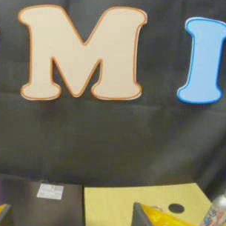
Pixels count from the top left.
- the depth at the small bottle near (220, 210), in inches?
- I'd estimate 20.0 in.
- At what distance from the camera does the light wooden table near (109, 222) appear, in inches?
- It's 24.0 in away.
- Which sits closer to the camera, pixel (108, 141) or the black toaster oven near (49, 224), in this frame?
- The nearer one is the black toaster oven near (49, 224).
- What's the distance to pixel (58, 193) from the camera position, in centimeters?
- It's 44.4 cm away.
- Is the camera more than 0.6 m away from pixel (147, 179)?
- Yes
